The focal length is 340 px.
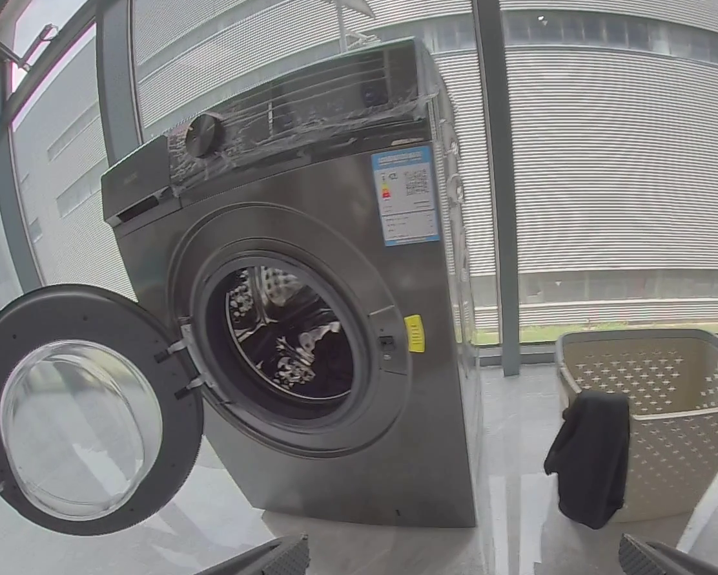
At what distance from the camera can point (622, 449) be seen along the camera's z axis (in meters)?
0.348

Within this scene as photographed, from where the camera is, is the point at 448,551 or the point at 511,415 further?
the point at 511,415

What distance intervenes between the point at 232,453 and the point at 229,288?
1.235 ft

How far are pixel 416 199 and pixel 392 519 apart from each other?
2.070 ft

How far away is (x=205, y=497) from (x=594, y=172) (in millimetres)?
1617

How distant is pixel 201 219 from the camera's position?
1.686ft

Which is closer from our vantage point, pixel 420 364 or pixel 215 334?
pixel 420 364

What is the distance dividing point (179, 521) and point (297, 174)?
3.232 feet

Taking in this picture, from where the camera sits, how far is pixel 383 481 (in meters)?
0.574

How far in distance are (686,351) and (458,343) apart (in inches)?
22.30

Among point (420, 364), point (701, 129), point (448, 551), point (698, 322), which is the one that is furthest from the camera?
point (698, 322)

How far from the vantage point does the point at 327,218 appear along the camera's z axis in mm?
442

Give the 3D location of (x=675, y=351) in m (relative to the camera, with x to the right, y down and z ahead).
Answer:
(0.677, 0.105, 0.510)

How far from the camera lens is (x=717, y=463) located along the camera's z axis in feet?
1.065

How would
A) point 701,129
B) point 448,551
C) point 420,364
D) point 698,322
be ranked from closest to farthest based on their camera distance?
point 420,364 → point 448,551 → point 701,129 → point 698,322

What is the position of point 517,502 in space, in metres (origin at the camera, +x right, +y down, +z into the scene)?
(0.337, 0.477, 0.587)

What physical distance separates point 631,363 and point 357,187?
2.165 feet

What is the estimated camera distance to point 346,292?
0.479m

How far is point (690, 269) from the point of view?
0.881 metres

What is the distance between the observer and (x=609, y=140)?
0.898 m

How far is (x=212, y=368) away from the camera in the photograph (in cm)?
62.4

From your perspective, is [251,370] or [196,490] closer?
[251,370]

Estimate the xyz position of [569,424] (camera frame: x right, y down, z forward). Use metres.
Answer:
(0.313, 0.200, 0.408)
